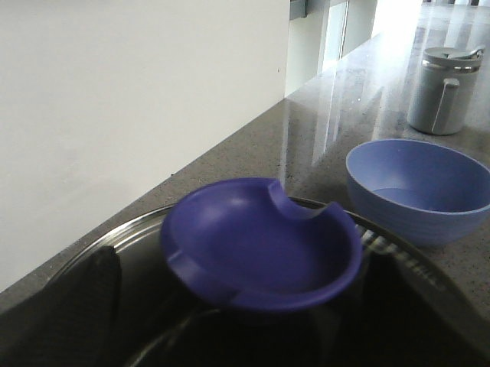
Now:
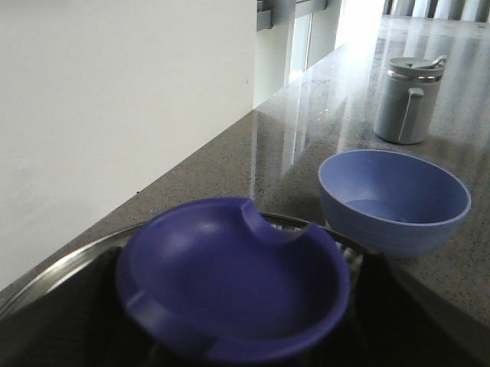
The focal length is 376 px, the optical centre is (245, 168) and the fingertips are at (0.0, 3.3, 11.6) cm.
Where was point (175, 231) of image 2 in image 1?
[210, 204]
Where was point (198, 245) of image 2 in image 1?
[229, 217]
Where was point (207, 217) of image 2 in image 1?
[238, 194]
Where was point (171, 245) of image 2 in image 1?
[206, 215]
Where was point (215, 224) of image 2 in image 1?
[245, 200]
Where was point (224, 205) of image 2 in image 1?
[253, 184]
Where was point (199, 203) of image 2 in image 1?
[230, 182]
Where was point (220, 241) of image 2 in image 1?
[249, 215]
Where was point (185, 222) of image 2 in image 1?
[218, 197]
